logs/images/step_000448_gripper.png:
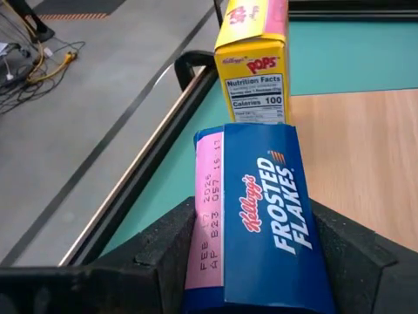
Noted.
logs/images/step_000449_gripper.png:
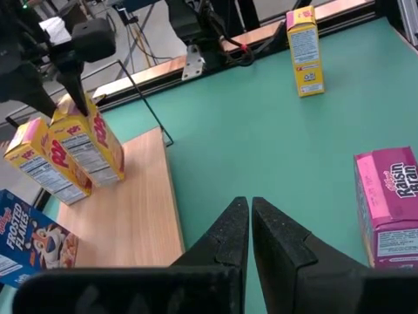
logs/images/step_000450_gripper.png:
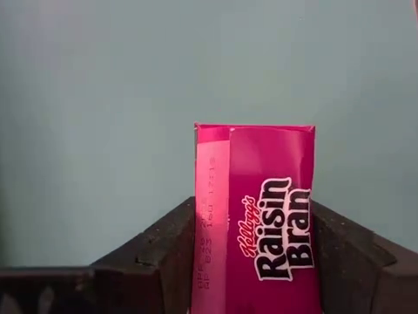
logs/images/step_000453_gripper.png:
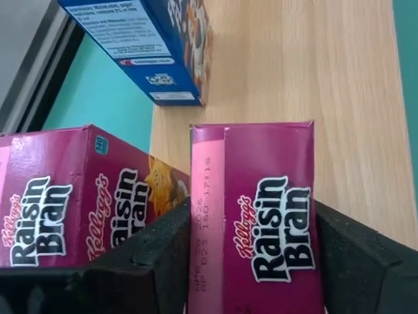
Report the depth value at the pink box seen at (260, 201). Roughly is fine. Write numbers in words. Three inches.
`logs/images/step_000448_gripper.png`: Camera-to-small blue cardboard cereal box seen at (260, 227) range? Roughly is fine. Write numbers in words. Three inches.
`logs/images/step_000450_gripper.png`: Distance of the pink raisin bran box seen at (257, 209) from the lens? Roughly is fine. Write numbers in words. Three inches.
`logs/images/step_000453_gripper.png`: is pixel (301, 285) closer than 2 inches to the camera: No.
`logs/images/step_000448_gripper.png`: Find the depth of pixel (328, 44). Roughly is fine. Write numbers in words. Sixteen inches.
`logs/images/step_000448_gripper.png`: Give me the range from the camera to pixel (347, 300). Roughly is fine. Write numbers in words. Three inches.
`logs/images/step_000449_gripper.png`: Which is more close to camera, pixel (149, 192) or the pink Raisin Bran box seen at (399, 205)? The pink Raisin Bran box seen at (399, 205).
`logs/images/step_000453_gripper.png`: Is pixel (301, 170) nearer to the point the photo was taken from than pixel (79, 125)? Yes.
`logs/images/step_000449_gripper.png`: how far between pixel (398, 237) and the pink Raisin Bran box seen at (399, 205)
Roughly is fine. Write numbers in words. One inch.
